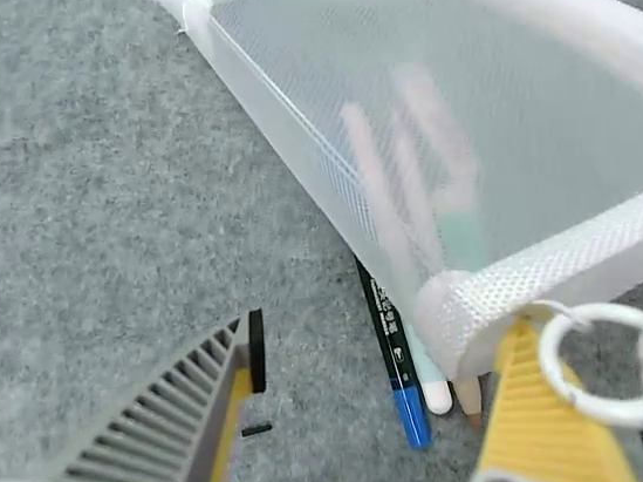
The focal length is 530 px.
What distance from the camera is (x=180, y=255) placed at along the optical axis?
0.759ft

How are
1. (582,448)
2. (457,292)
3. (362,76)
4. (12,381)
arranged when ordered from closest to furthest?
(582,448) → (457,292) → (12,381) → (362,76)

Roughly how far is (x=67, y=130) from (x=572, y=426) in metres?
0.228

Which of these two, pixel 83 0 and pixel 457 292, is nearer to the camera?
pixel 457 292

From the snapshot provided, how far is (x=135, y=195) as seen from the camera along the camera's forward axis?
0.233 meters

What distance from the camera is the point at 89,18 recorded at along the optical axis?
0.808 feet

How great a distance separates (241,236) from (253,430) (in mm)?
83

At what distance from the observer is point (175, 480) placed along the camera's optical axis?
0.254 feet

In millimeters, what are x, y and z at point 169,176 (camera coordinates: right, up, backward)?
(-69, 29, -237)

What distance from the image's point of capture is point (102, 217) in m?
0.230

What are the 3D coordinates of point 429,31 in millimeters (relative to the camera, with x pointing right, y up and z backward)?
(51, 100, -259)

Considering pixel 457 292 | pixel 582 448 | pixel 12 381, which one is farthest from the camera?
pixel 12 381

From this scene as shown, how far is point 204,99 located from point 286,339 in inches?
4.60

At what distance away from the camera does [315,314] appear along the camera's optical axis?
23.5 cm

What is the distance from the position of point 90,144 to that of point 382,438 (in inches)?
7.14

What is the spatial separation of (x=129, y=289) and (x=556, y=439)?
18.4cm

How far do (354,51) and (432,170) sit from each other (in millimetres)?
71

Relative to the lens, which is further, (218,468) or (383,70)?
(383,70)

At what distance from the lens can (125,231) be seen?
0.754 feet

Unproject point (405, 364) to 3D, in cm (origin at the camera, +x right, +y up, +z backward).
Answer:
(3.6, -5.2, -22.9)

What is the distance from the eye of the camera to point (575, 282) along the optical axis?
0.396 ft

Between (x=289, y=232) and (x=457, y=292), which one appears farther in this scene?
(x=289, y=232)

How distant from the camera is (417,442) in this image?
225 mm
